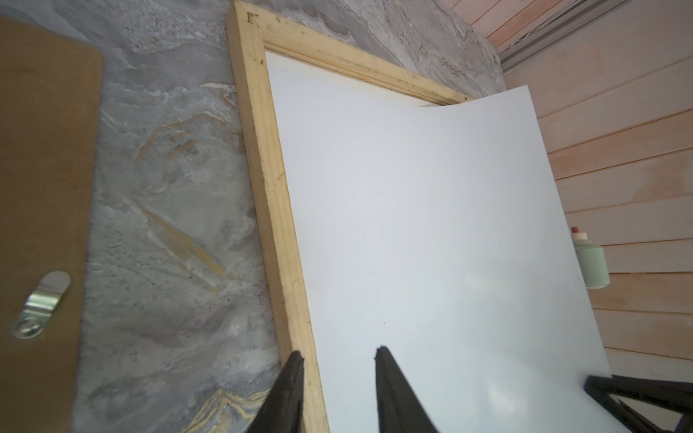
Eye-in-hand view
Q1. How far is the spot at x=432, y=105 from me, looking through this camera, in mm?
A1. roughly 275 mm

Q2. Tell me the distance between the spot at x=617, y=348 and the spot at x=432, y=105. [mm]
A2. roughly 580 mm

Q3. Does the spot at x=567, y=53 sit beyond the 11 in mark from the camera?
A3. yes

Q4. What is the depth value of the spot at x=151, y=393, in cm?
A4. roughly 11 cm

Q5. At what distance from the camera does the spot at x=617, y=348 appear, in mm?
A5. roughly 461 mm

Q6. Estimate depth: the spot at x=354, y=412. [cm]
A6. roughly 17 cm

